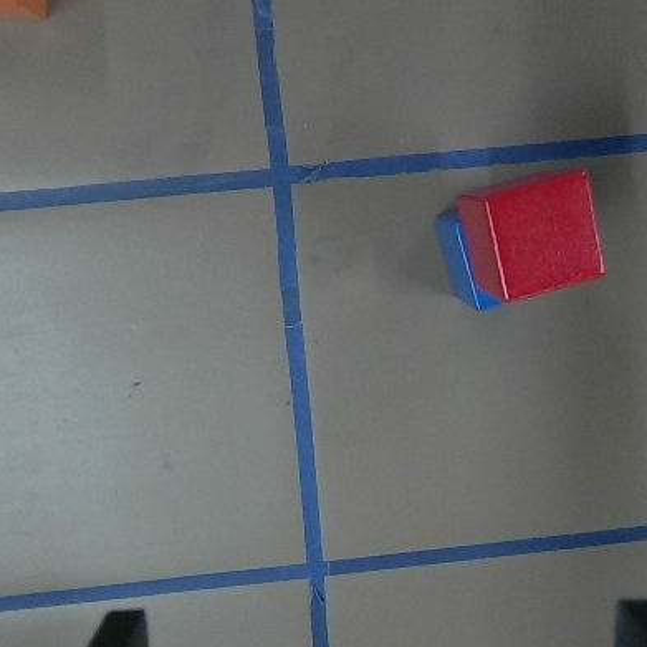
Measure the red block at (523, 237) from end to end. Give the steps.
Actual span ≈ 5.8 cm
Opposite edges: (471, 251), (595, 220)
Span in pixels = √((595 − 471)² + (251 − 220)²) = 128 px
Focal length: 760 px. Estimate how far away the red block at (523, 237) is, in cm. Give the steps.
Distance = focal length × actual span / span in pixels = 760 × 5.8 / 128 = 34.4 cm
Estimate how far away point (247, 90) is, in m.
0.414
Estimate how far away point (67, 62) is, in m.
0.405
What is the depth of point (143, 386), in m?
0.446
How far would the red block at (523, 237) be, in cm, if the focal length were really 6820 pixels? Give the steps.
Distance = focal length × actual span / span in pixels = 6820 × 5.8 / 128 = 309.0 cm
